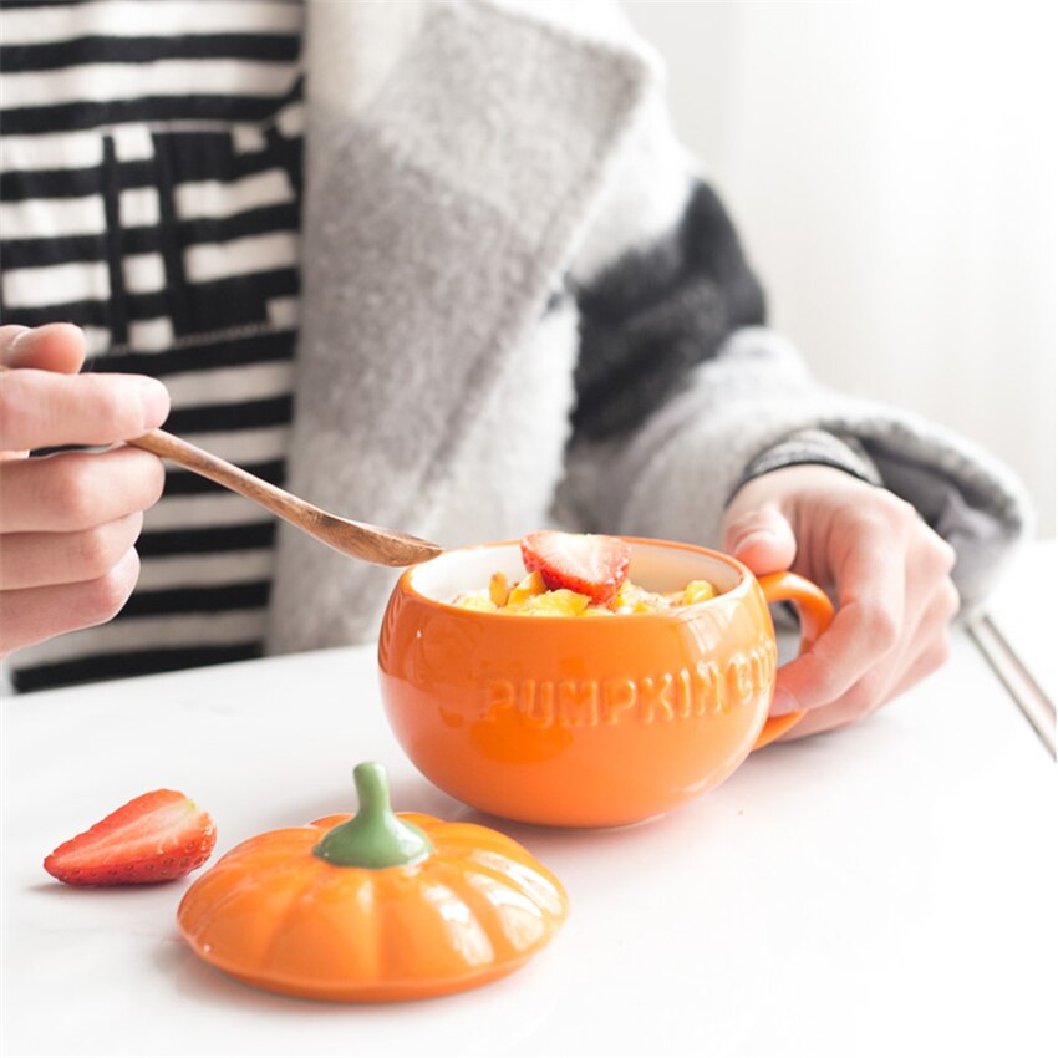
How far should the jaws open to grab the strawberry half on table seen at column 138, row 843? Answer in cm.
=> 2.5
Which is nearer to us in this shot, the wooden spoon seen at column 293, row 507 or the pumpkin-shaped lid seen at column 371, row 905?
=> pumpkin-shaped lid
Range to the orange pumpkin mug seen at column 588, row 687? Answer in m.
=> 0.587
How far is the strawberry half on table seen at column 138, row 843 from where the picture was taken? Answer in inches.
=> 23.4
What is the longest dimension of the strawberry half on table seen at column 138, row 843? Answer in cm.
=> 5.3
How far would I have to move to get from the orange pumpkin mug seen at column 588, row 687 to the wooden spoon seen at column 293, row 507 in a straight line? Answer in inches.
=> 4.5
